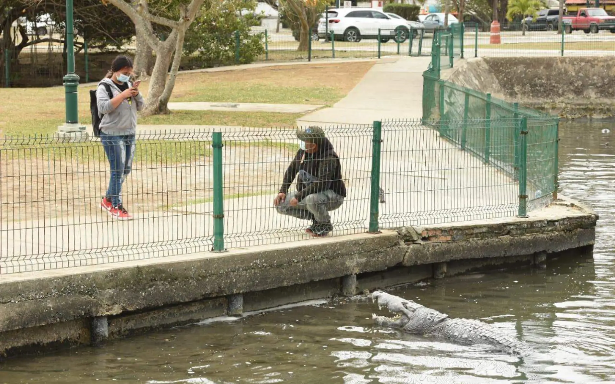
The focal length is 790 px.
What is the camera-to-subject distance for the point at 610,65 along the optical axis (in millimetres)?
29188

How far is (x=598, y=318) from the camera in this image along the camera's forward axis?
7.96 meters

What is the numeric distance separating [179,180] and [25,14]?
69.1 ft

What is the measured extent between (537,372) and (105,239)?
4326 mm

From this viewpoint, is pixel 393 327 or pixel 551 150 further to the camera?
pixel 551 150

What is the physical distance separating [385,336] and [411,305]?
0.45 metres

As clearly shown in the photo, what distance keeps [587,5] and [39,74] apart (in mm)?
49976

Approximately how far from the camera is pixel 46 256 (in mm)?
7223

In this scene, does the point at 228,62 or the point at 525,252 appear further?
the point at 228,62

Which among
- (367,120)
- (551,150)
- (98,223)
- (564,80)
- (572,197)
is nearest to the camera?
(98,223)

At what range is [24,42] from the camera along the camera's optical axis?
99.3 ft

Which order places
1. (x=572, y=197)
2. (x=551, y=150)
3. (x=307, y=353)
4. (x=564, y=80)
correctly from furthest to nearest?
(x=564, y=80) > (x=572, y=197) > (x=551, y=150) > (x=307, y=353)

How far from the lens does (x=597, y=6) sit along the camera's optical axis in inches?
2489

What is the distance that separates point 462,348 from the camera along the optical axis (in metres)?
7.02

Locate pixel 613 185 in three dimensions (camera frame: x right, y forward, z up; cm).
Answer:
(580, 1504, 13)

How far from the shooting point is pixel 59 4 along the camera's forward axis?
28172 millimetres

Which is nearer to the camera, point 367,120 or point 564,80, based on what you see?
point 367,120

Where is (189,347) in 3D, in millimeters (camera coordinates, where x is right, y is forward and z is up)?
(-1038, 6988, -1368)

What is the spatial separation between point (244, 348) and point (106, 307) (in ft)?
4.11

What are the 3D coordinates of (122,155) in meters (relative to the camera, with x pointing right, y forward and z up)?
(-1.96, 8.40, 0.39)

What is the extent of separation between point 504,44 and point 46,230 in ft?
104

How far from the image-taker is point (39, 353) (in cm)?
679

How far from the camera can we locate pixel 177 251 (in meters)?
7.68
